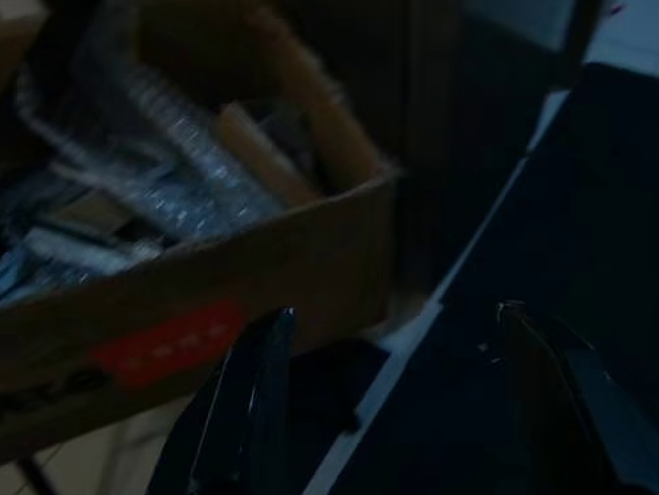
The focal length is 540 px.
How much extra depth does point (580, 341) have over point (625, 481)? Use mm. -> 24 mm.
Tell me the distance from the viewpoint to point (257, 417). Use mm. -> 77 mm.
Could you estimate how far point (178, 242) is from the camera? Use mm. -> 408 mm.
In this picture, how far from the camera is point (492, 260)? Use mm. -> 968 mm.
